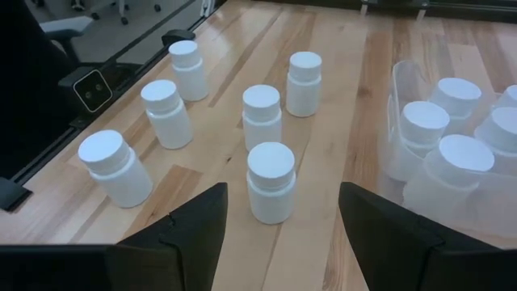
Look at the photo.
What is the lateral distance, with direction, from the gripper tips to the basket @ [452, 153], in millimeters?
130 millimeters right, roughly.
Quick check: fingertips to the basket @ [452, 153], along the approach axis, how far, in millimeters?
Still 80 millimeters.
